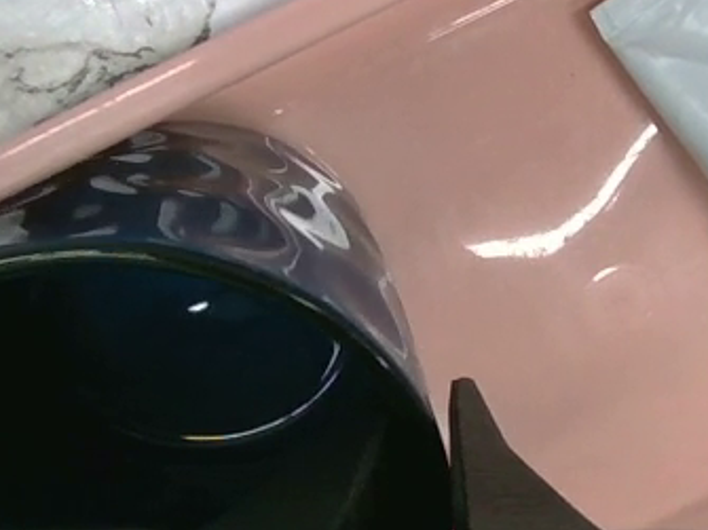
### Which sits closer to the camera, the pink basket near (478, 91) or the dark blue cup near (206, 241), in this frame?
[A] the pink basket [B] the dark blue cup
[B]

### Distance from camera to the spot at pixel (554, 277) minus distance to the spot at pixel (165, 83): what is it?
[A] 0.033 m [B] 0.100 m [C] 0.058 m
[B]

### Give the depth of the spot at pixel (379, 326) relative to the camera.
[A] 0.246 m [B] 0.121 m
[B]

